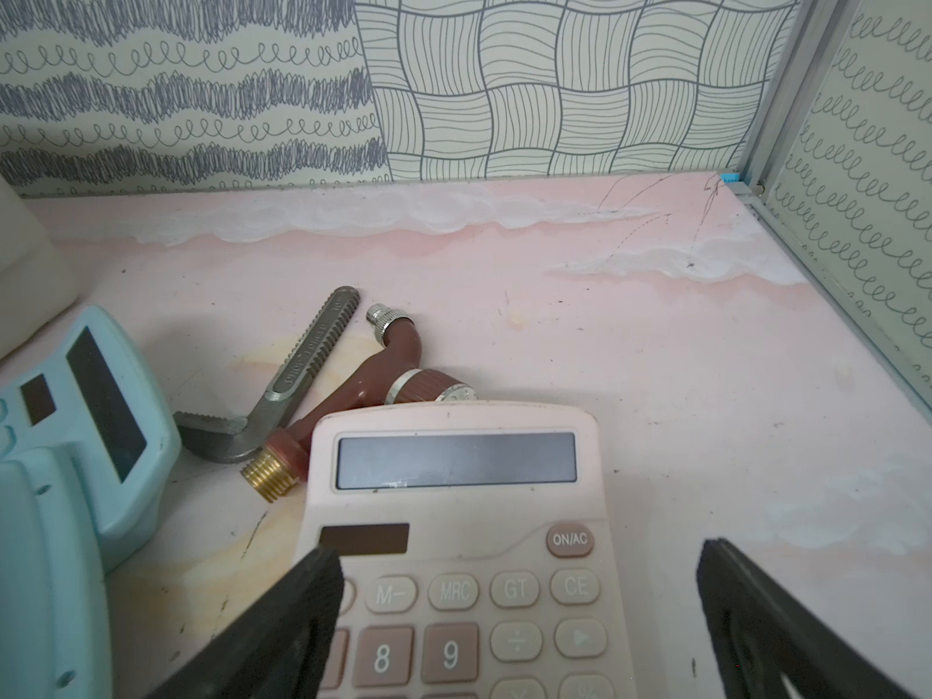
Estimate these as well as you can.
the light blue calculator located at [73, 440] left or right of hand ... Left.
forward reach from the fingertips to the light blue calculator located at [73, 440] ... 7 cm.
